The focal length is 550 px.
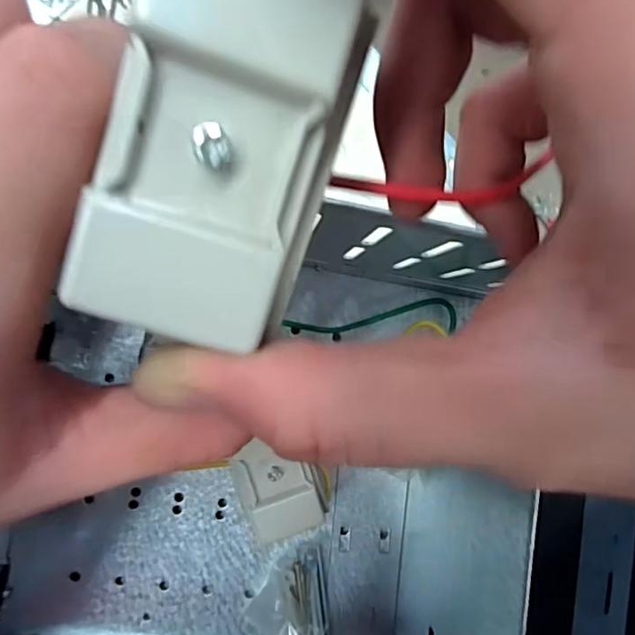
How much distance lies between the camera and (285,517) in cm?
24.8

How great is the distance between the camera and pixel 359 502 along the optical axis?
330mm

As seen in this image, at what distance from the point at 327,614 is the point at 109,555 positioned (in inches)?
5.24

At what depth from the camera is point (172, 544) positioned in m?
0.319

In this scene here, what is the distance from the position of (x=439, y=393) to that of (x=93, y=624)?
32.1cm

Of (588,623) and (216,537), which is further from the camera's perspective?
(216,537)

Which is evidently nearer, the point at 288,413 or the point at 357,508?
the point at 288,413

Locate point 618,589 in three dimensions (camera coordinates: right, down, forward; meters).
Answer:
(0.127, 0.115, 0.224)

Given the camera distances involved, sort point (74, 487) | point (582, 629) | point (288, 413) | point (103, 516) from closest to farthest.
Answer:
point (288, 413), point (74, 487), point (582, 629), point (103, 516)

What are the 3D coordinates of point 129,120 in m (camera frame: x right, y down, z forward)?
(-0.028, -0.029, 0.083)

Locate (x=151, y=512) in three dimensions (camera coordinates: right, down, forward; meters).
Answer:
(-0.097, 0.114, 0.318)

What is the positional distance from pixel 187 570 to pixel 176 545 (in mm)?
17

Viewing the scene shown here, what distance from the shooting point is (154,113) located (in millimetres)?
85

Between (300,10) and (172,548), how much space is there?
0.310 m

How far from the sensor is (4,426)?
0.329ft

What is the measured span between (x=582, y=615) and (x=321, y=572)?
15.0 cm

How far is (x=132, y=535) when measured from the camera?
31.7 cm

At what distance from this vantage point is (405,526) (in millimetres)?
331

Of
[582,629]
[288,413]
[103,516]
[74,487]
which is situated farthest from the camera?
[103,516]

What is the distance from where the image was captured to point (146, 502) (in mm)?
318

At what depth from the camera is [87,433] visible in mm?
119

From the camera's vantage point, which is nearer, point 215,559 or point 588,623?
point 588,623

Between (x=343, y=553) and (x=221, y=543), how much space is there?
0.073 m
